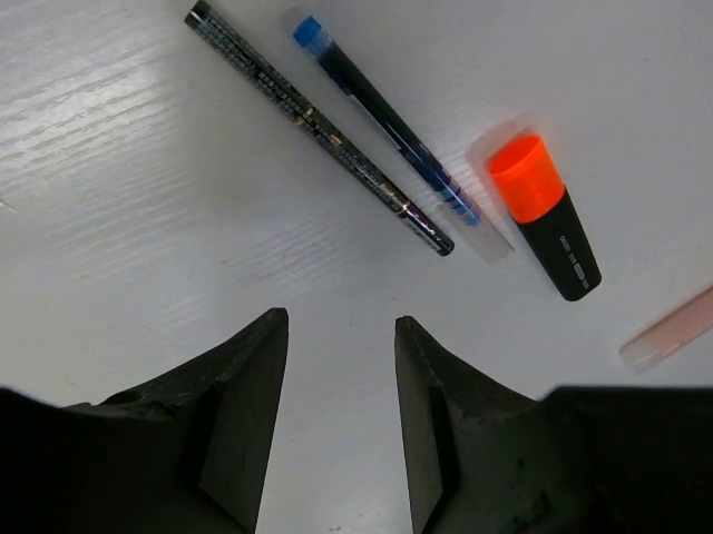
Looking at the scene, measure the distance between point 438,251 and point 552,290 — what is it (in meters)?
0.085

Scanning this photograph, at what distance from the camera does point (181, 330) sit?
0.200 m

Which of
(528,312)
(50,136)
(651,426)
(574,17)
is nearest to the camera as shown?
(651,426)

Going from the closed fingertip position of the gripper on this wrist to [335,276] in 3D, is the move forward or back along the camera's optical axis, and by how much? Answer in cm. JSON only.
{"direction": "forward", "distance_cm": 5.7}

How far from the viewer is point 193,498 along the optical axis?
7.0cm

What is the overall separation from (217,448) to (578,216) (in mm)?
201

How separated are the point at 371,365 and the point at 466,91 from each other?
14.6 centimetres

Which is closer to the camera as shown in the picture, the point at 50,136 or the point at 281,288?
the point at 50,136

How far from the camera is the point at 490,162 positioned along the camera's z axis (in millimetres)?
197

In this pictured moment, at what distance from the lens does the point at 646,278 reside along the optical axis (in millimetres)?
265

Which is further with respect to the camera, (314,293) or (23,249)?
(314,293)

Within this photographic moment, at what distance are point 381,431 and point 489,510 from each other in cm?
23.1

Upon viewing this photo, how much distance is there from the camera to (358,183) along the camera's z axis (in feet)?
0.609

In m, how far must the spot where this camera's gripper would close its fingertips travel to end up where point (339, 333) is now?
0.077

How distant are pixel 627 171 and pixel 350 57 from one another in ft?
0.507

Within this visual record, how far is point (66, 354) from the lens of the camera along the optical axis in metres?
0.191

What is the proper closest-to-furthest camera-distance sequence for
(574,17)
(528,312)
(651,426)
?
(651,426), (574,17), (528,312)

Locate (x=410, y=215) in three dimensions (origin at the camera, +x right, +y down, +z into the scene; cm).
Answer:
(2.4, -2.5, 19.3)

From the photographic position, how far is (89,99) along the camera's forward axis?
0.478 ft

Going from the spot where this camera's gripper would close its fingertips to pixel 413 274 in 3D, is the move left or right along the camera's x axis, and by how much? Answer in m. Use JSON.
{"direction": "right", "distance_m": 0.034}

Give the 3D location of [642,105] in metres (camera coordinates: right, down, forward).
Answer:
(0.133, -0.078, 0.202)

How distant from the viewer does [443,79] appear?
17.3 centimetres

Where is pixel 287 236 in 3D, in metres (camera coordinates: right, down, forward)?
(-0.030, -0.015, 0.190)

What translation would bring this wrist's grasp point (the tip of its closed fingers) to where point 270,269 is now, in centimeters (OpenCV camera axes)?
(-3.2, -1.7, 4.6)

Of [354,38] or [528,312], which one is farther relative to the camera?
[528,312]

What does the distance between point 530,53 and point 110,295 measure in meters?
0.200

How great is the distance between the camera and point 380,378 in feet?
0.817
